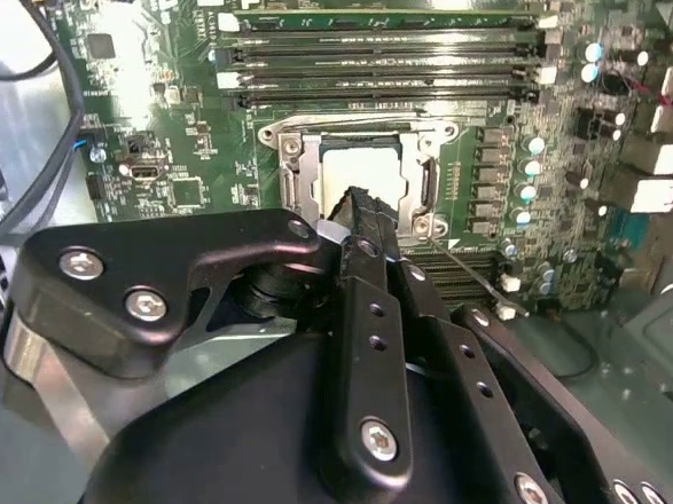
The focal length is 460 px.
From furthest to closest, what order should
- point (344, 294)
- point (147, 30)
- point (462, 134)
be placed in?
point (462, 134) → point (147, 30) → point (344, 294)

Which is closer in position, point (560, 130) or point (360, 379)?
point (360, 379)

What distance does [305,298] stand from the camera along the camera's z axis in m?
0.113

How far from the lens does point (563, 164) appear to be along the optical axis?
24.8 cm

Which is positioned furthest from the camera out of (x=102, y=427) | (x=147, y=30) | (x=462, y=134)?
(x=462, y=134)

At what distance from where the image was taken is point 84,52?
208mm

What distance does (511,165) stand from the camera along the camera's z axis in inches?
9.70

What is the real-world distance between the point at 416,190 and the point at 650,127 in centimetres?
12.0

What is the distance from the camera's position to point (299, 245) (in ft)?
0.354

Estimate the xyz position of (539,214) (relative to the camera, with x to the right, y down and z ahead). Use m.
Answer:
(0.117, -0.021, 0.261)

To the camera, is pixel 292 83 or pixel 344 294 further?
pixel 292 83

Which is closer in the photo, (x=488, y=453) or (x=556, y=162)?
(x=488, y=453)

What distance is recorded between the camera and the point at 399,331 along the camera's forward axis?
9.0cm

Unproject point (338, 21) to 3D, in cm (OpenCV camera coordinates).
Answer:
(0.1, -9.8, 19.0)

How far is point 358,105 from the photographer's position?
22.6 centimetres

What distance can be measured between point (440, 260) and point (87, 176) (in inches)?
7.83

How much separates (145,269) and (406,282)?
0.068 m

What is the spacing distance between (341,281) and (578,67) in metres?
0.195

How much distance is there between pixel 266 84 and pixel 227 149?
0.039m

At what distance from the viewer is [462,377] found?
84 mm

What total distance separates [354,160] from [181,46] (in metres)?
0.099

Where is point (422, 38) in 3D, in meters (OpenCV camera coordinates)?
(0.041, -0.101, 0.212)

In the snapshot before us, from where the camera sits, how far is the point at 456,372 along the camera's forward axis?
0.281ft
